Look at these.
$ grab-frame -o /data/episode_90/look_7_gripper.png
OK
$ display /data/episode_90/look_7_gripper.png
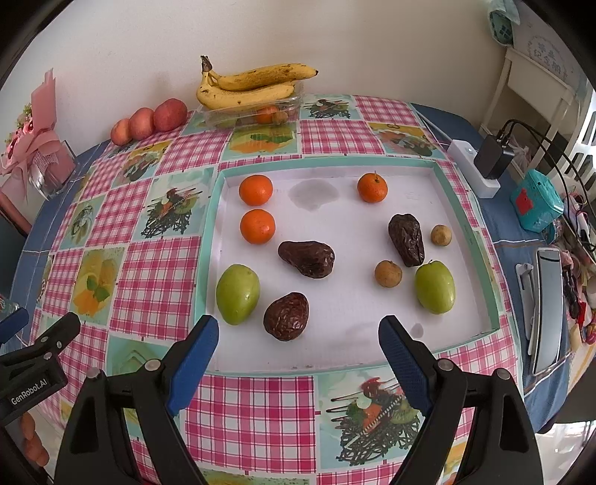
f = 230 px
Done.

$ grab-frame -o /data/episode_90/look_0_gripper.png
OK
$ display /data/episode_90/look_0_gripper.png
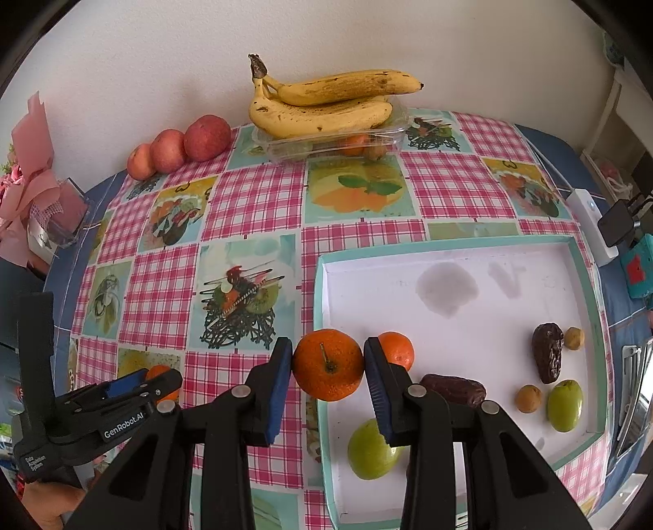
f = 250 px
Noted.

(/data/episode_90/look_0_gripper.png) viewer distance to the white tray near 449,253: 211 millimetres.
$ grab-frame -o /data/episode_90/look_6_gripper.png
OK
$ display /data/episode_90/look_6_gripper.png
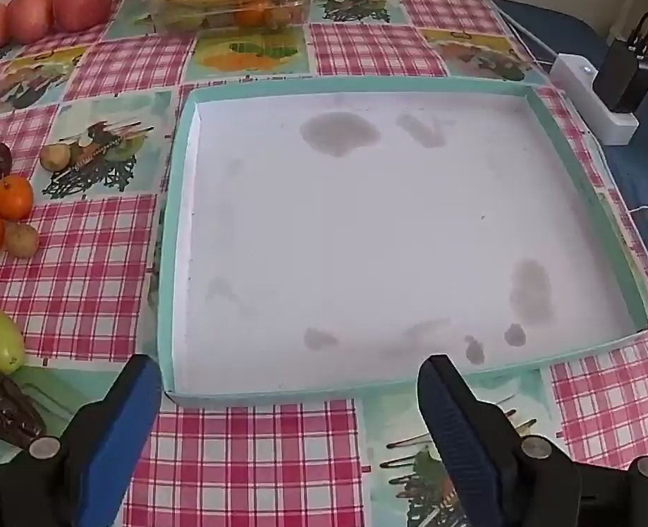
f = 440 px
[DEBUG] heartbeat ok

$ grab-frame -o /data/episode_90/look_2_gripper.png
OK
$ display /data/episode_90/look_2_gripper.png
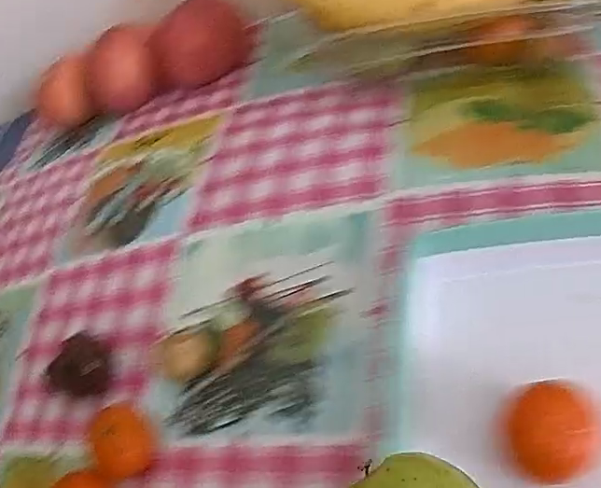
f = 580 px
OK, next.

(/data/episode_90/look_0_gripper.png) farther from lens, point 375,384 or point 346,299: Point 346,299.
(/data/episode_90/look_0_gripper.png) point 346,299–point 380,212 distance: 99 millimetres.
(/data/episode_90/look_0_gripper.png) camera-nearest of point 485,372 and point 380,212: Point 485,372.
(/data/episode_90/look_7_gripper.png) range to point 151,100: 388 millimetres.
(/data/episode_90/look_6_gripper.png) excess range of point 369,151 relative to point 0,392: 134 millimetres.
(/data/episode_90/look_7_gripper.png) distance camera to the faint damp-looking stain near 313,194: 271 millimetres.
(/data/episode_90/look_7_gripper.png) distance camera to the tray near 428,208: 255 millimetres.
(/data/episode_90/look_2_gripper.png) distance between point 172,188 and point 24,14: 341 millimetres.
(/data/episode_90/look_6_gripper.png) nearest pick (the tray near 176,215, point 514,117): The tray near 176,215.
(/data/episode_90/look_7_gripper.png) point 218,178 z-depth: 258 millimetres.
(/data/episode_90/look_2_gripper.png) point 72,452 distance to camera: 287 millimetres.
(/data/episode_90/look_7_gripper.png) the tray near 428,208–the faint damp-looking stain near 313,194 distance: 151 millimetres.
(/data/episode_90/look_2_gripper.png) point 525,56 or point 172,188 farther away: Point 172,188.
